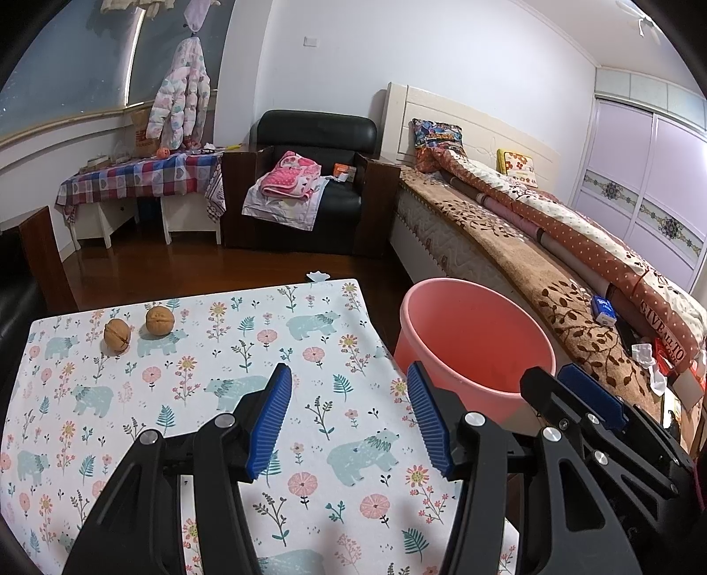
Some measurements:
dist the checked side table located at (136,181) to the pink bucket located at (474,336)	1.69 m
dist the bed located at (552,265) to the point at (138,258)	1.91 m
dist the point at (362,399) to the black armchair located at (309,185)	1.21 m
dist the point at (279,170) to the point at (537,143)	2.23 m
